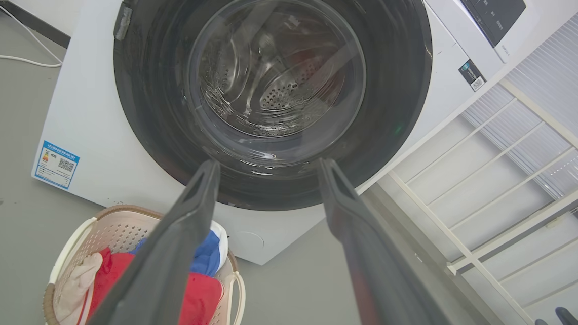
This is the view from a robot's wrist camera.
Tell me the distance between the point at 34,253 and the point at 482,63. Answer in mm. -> They're about 885 millimeters apart.
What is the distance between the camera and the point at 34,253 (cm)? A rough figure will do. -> The depth is 43 centimeters.
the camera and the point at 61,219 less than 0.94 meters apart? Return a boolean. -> true
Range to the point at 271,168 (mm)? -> The camera is 498 millimeters from the point at 271,168.
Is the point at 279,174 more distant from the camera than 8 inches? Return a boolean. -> true
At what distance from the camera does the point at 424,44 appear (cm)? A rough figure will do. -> Roughly 35 centimeters.
